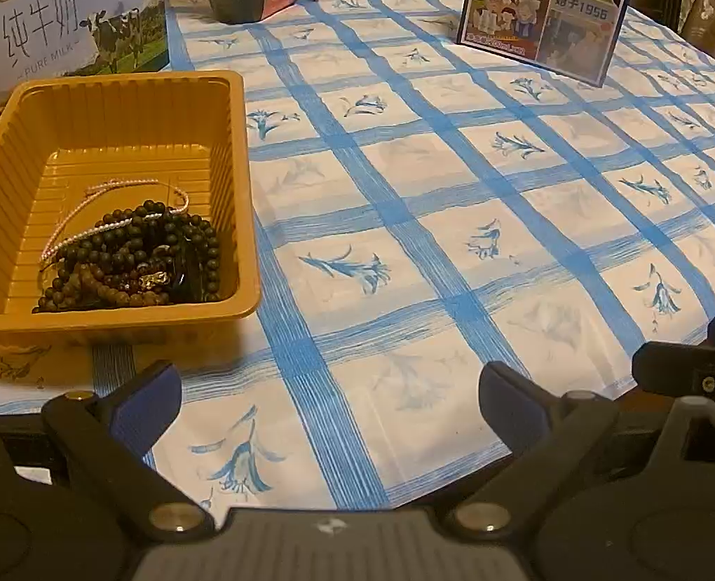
- Could you estimate how far the surface at column 652, row 215 is from the camera? [mm] Just the number.
= 461
- Need depth of the surface at column 165, row 123 from the camera. [mm] Just the number.
= 438
- Please tell me the depth of the light-blue milk carton box as seen from the camera. [mm] Just the number.
= 365
